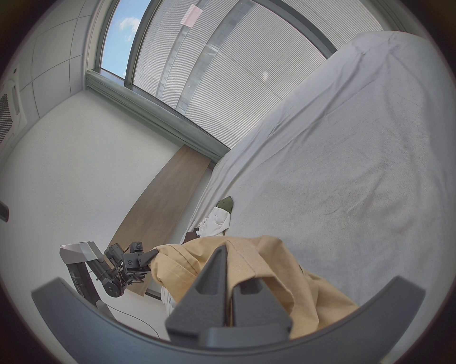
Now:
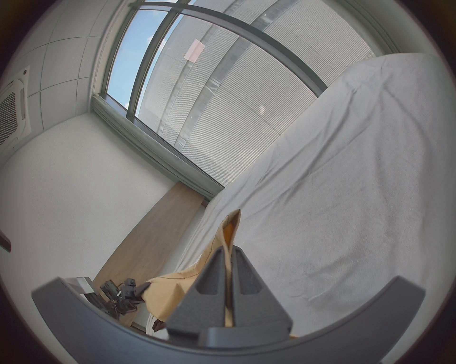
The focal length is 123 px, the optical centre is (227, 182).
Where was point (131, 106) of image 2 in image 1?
[129, 74]
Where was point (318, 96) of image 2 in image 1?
[327, 58]
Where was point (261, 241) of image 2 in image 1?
[282, 177]
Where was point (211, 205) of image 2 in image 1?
[219, 165]
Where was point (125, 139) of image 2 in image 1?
[125, 108]
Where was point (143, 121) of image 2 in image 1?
[142, 88]
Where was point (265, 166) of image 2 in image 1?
[277, 119]
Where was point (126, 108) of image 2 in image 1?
[123, 78]
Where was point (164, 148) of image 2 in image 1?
[167, 112]
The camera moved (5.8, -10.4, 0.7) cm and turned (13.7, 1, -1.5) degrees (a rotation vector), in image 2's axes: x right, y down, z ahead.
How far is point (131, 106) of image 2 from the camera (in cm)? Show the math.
Match in image 1: (129, 74)
Lens distortion: too large to triangulate
Depth ≈ 116.4 cm
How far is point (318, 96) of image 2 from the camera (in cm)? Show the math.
Match in image 1: (327, 58)
Lens distortion: too large to triangulate
Depth ≈ 71.0 cm
